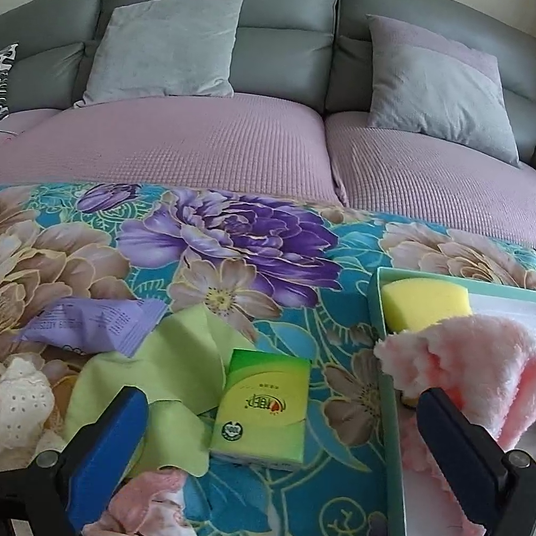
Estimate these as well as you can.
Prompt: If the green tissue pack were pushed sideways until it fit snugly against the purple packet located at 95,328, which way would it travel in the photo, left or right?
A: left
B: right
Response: A

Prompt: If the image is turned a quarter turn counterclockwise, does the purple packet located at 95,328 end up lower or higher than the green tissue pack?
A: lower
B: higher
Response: A

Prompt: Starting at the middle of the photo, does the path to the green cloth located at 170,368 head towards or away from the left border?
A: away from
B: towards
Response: B

